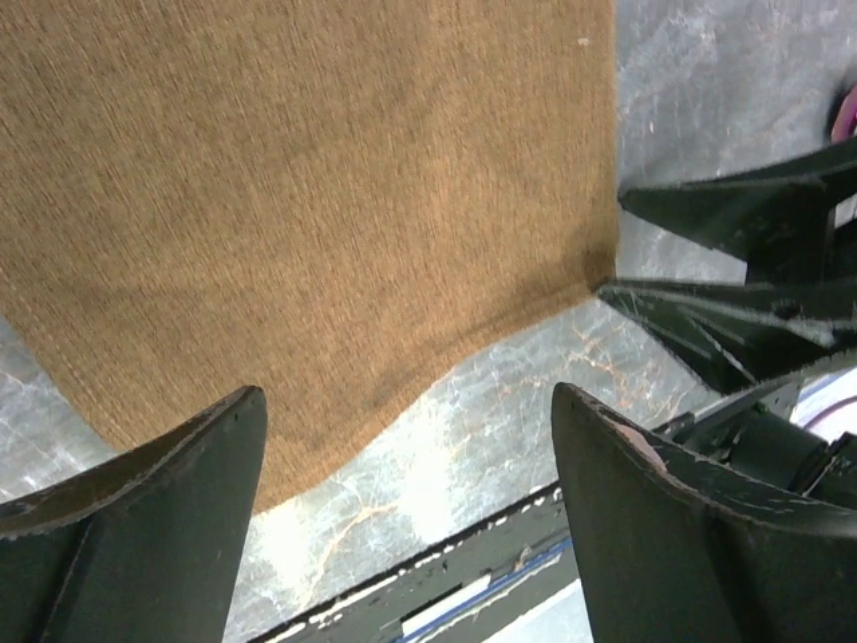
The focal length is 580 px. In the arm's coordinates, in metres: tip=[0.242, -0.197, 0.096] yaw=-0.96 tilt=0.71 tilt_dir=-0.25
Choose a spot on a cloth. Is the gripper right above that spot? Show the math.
Cloth: pixel (268, 193)
Going straight down, the gripper lands at: (280, 290)
Gap right in the image ≈ -0.001 m
Gap up in the image ≈ 0.036 m
Image right, in the arm's axes = (cos(yaw), sin(yaw)) = (cos(-0.96), sin(-0.96)) = (0.574, -0.819)
Image up, in the arm's axes = (-sin(yaw), cos(yaw)) = (0.819, 0.574)
Move = gap right · image right + gap up · image up = -0.001 · (0.574, -0.819) + 0.036 · (0.819, 0.574) = (0.029, 0.021) m
Target = tip + move = (0.242, -0.197) + (0.029, 0.021) = (0.271, -0.176) m
Distance to move = √(0.029² + 0.021²) = 0.036 m
Lined up (within 0.02 m)? 0.036 ≥ 0.02, so no
